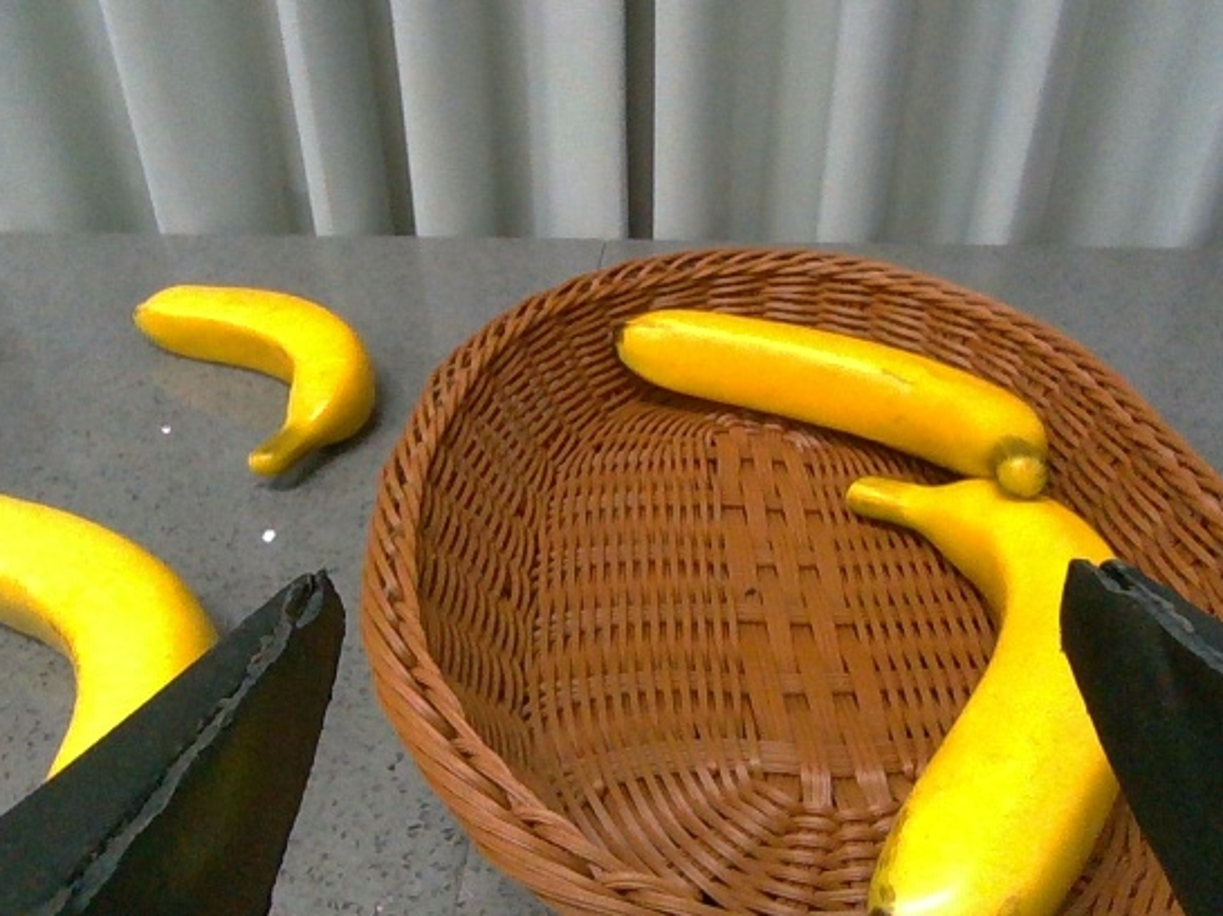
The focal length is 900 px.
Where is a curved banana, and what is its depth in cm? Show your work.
Position in the image: (918, 405)
Edge pixels: (627, 321), (1043, 448)
Apparent span = sqrt((1043 - 627)**2 + (448 - 321)**2) = 435 px
Real span ~ 17.7 cm
Distance = focal length * real span / apparent span = 900 * 17.7 / 435 = 36.6 cm
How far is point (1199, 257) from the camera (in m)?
0.616
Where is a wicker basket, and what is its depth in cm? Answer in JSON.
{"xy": [674, 681], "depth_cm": 28.0}
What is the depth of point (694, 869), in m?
0.227
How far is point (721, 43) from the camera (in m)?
0.600
